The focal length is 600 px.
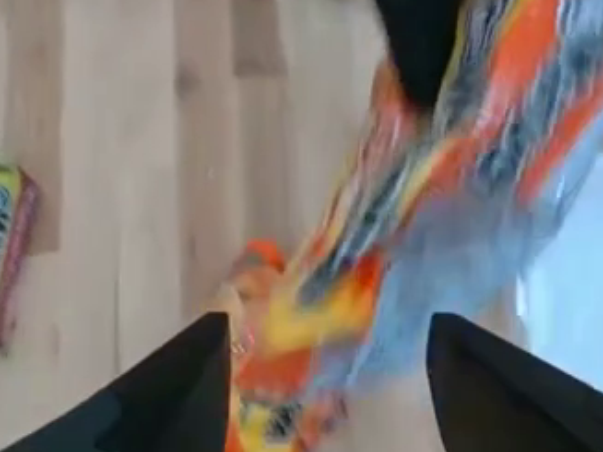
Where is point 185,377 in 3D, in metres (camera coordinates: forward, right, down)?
(0.077, -0.015, 0.020)

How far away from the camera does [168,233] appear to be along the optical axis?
1.346 ft

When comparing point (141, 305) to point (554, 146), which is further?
point (141, 305)

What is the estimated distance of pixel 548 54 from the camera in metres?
0.14

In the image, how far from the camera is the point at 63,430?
6.3cm

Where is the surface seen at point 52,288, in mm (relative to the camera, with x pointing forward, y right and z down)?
(407, -174, 44)

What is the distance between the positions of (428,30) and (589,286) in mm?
274

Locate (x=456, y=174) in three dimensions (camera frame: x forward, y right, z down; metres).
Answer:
(0.137, 0.035, -0.012)

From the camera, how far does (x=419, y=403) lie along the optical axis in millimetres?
371

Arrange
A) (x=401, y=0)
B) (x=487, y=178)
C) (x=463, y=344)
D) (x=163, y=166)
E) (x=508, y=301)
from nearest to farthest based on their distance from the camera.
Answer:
(x=463, y=344), (x=487, y=178), (x=401, y=0), (x=508, y=301), (x=163, y=166)

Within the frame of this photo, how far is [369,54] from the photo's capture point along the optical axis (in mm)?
431

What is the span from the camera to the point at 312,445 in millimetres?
345

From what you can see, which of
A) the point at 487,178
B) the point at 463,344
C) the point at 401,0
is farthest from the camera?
the point at 401,0

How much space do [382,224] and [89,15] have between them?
0.40 meters

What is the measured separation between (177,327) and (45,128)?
184mm

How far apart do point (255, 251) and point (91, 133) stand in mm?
157

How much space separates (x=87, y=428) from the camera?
0.06 metres

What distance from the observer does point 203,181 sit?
418mm

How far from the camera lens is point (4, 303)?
1.298 feet

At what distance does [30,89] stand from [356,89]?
0.810 ft

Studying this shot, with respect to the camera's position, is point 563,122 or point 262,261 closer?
point 563,122

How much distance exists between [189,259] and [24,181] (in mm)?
126
